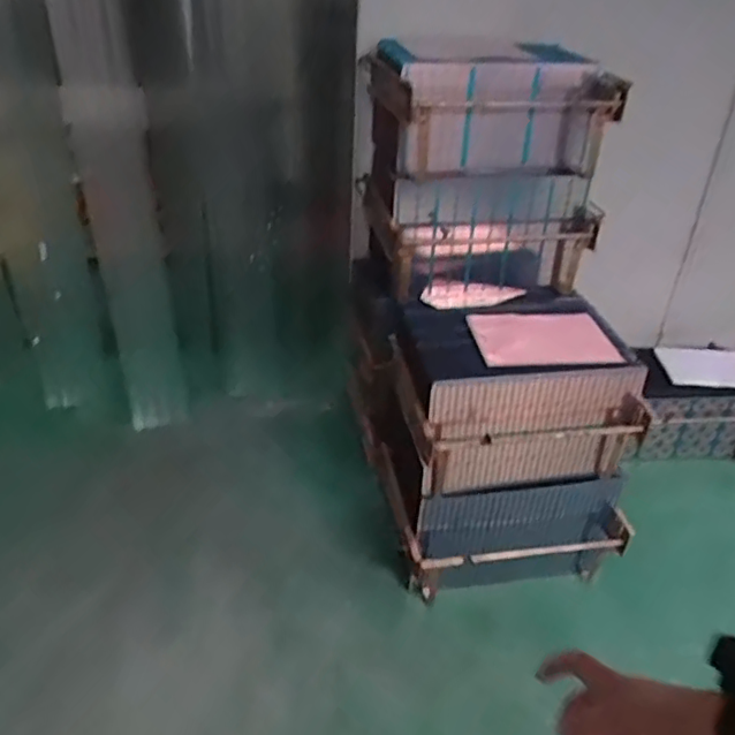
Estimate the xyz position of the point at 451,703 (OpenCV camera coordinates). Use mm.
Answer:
(193, 778, 1567)

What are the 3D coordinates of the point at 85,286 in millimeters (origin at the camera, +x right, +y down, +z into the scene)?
(-813, -235, 1953)

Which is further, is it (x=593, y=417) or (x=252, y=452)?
(x=252, y=452)

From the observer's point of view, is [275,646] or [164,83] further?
[164,83]

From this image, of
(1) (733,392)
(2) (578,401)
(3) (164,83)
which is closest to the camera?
(2) (578,401)

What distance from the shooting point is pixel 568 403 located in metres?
1.492

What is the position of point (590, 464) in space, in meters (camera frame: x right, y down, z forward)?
(0.534, 0.233, 1.619)

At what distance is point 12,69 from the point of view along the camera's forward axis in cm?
171.6

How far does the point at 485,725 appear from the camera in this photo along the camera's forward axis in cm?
150.8

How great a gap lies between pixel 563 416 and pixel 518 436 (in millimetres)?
109

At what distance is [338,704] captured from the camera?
1.534 metres

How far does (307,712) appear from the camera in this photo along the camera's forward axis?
1.509m

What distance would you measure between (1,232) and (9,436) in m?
0.787

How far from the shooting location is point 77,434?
2.373 m

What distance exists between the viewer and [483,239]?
1788 mm

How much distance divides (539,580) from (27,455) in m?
1.785

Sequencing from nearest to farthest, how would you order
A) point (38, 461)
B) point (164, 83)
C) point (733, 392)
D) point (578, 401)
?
point (578, 401) → point (164, 83) → point (733, 392) → point (38, 461)

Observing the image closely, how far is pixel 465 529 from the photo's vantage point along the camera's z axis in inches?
66.48

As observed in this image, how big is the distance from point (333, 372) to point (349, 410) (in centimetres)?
14.1

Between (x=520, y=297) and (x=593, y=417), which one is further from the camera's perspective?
(x=520, y=297)

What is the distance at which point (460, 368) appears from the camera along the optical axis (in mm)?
1580

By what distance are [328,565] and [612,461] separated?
0.920 metres

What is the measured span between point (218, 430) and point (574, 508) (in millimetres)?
1148
